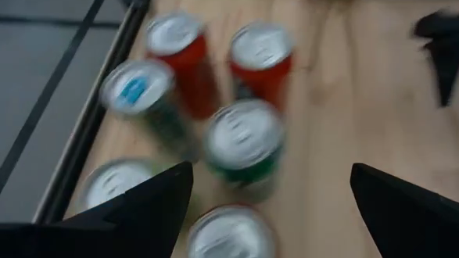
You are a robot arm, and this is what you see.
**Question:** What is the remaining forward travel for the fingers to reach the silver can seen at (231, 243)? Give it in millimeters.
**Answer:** ~21 millimeters

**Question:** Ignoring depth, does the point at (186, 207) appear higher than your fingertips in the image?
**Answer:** no

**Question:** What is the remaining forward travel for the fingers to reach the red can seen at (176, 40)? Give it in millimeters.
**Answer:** ~143 millimeters

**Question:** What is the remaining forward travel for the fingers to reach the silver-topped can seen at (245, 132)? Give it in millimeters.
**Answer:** ~72 millimeters

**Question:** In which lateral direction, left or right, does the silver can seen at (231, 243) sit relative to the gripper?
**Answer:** left

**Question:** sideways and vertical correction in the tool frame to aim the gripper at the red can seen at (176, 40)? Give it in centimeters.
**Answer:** left by 7.8 centimeters, then up by 5.5 centimeters

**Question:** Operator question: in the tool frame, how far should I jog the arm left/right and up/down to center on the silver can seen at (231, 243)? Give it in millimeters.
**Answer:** left by 22 millimeters, then down by 58 millimeters

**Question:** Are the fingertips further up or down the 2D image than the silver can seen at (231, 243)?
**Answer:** up

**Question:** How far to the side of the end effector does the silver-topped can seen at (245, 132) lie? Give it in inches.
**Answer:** left by 0.6 inches

